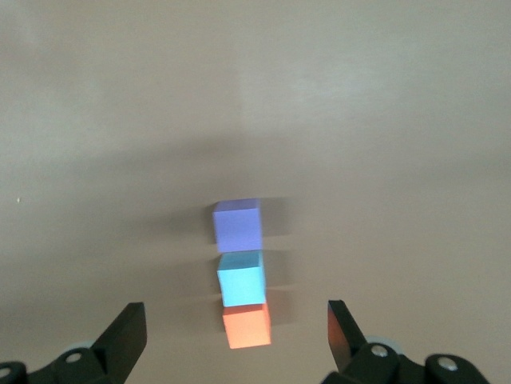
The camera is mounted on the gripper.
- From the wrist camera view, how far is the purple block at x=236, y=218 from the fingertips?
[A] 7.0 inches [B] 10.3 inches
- B
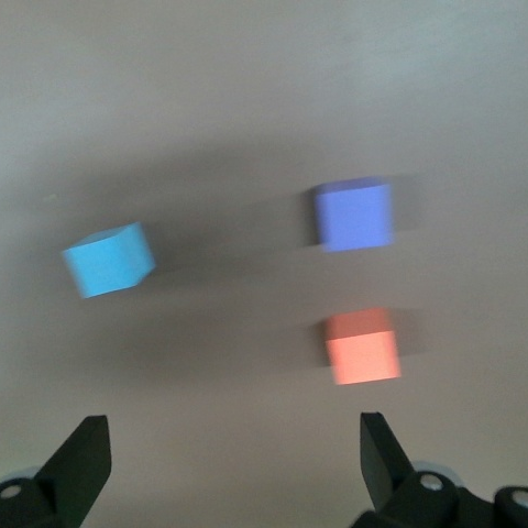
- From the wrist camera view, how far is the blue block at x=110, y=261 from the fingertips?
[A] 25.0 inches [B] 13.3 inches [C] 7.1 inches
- B
